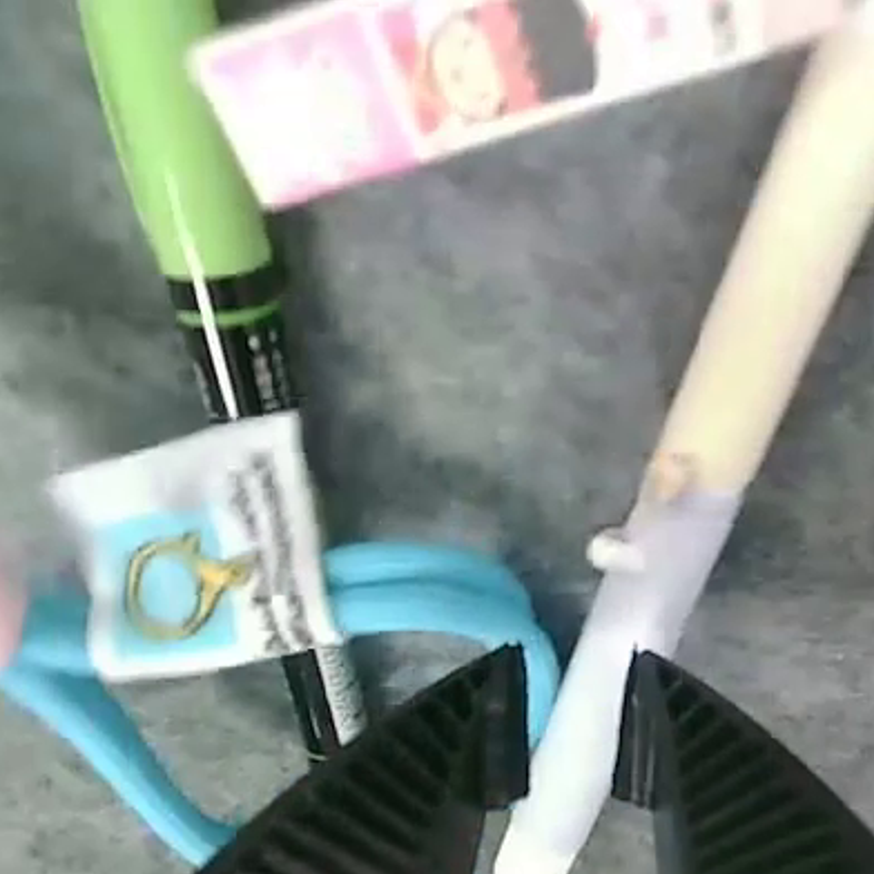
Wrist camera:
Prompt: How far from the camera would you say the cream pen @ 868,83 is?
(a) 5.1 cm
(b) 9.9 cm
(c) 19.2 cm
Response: b

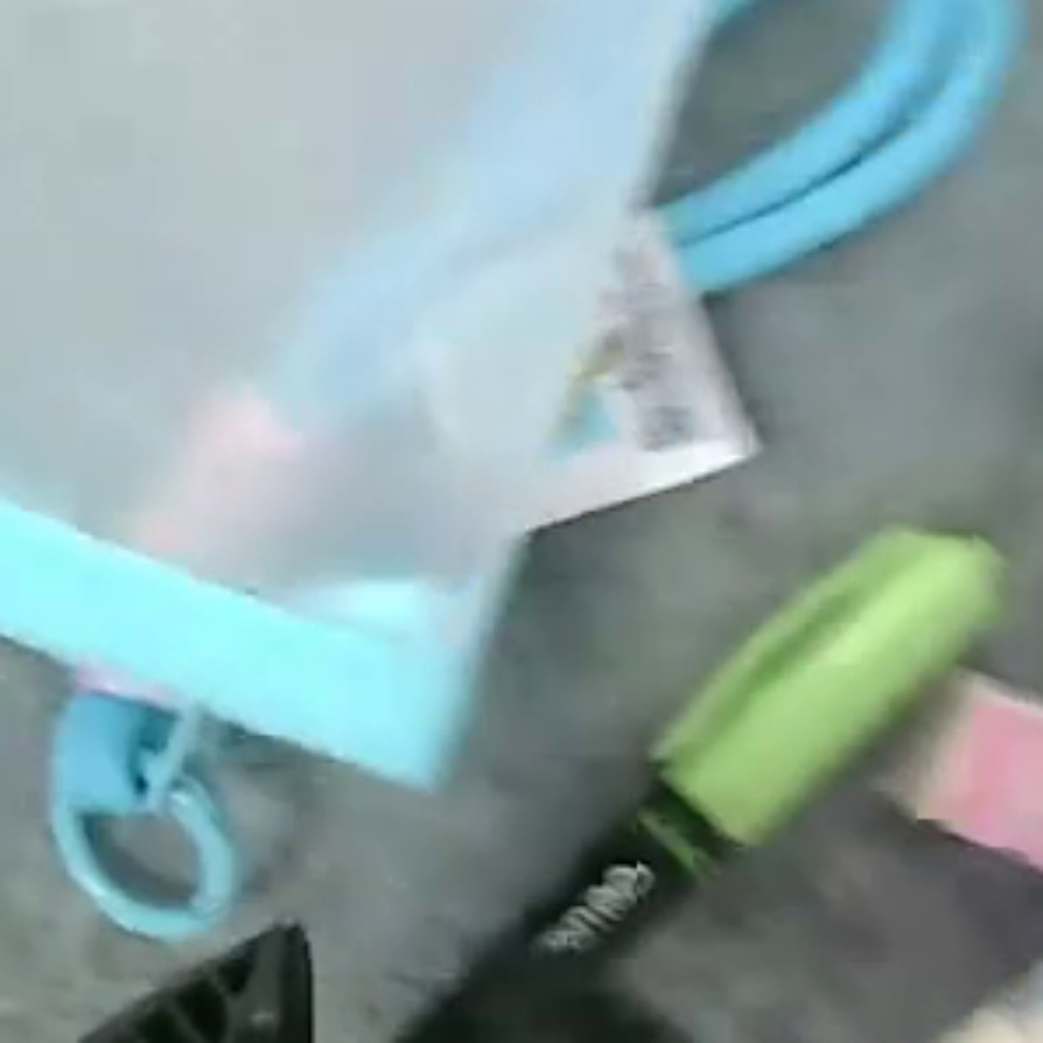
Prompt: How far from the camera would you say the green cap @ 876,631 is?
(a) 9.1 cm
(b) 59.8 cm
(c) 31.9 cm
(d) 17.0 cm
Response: d

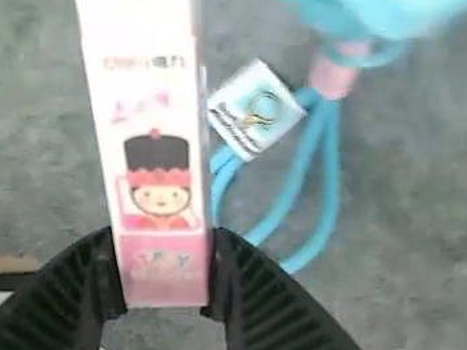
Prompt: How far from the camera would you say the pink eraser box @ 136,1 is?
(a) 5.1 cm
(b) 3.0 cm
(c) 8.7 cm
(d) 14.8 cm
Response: c

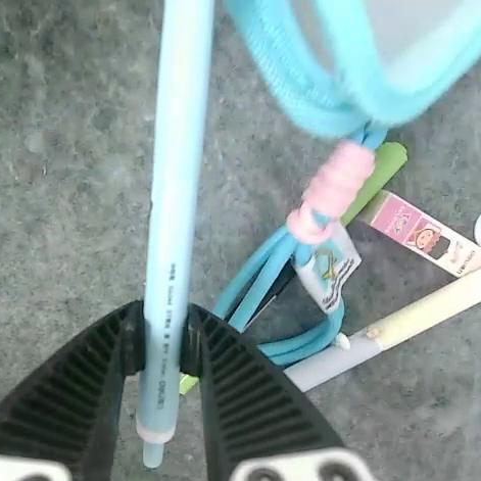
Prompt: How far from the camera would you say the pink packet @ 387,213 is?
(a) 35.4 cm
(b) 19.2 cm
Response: b

